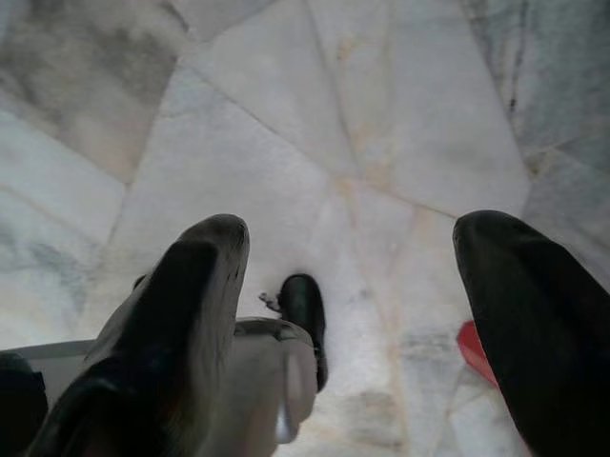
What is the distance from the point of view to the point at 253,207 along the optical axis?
2.155 feet

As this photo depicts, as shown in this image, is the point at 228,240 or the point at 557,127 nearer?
the point at 228,240

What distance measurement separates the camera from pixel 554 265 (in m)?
0.068

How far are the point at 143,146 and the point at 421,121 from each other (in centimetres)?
47.6

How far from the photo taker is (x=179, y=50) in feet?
2.159

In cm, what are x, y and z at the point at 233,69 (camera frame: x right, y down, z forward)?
(-12.5, -26.4, 65.4)

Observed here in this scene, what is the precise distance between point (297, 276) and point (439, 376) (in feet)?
0.966

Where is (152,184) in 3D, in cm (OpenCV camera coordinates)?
(-26.6, -6.9, 66.4)

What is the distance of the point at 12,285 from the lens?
0.683m

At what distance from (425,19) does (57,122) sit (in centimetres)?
65.7

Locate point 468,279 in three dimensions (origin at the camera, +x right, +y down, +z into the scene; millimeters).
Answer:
(40, 13, 94)

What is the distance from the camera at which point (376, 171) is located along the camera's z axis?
0.646m

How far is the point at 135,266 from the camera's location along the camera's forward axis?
2.195 ft

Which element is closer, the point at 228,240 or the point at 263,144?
the point at 228,240

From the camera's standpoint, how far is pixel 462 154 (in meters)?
0.642

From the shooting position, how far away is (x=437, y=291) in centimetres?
64.8

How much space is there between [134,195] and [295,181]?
0.281 meters

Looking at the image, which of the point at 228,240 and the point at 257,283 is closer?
the point at 228,240

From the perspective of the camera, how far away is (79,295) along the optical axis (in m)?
0.676

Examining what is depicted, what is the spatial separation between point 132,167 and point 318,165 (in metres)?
0.322

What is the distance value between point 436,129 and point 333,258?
27.5 centimetres
